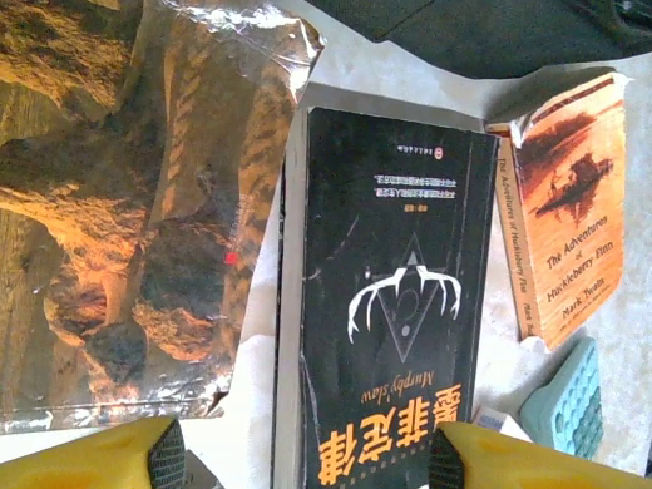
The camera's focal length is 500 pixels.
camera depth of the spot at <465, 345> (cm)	30
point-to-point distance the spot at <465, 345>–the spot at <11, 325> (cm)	24
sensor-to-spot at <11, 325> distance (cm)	15
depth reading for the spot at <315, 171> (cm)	21
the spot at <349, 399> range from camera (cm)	24
